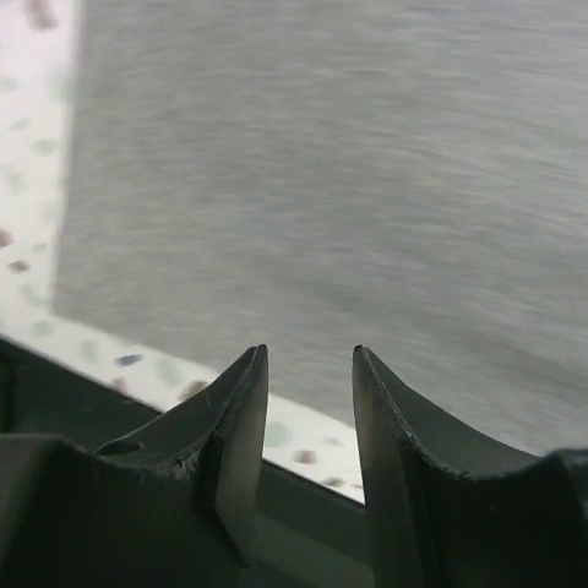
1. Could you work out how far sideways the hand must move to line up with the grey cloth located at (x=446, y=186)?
Maybe 2.3 in to the right.
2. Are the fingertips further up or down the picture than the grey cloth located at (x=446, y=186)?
The fingertips are further down in the picture.
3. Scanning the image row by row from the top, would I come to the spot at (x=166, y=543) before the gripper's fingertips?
No.
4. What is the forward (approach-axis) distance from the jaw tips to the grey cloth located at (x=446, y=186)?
3.5 in.
